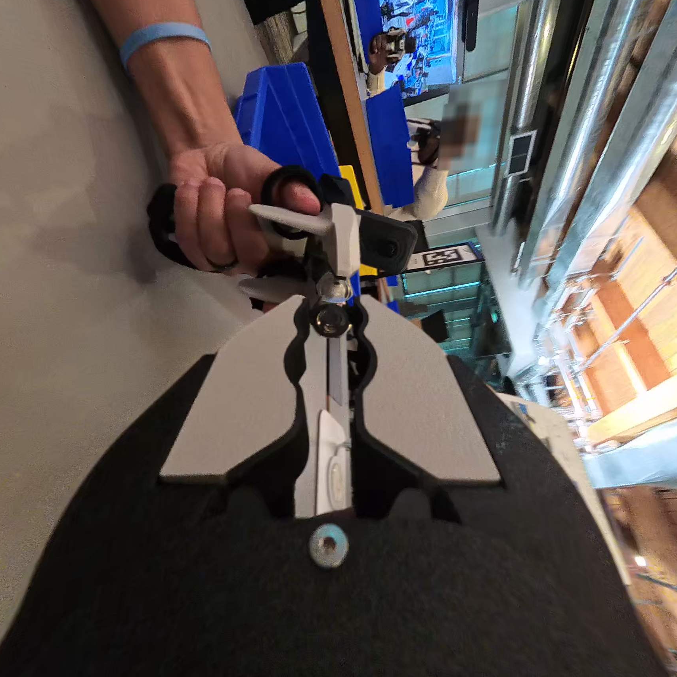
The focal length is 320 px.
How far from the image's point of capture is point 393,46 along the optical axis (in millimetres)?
1195

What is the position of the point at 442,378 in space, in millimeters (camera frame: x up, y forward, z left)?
(-11, 87, -28)

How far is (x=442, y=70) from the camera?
10.695 ft

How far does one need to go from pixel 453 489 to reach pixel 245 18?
71.1cm

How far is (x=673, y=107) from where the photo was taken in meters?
2.236

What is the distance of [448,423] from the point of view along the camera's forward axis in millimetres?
75

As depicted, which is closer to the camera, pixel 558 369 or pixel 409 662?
pixel 409 662

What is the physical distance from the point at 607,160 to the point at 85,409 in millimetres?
4095

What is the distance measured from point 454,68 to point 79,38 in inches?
168.59

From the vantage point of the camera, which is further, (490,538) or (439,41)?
(439,41)

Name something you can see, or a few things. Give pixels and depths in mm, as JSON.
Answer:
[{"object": "nut", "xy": [327, 320], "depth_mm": 130}]

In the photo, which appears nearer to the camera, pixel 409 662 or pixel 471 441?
pixel 409 662

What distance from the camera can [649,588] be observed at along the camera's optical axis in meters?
4.148

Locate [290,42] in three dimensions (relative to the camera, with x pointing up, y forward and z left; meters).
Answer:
(2.897, 2.976, 0.467)

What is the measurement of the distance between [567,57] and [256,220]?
5685 mm

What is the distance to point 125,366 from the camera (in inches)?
8.21

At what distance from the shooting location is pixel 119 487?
61 mm

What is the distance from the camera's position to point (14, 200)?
15.8 centimetres
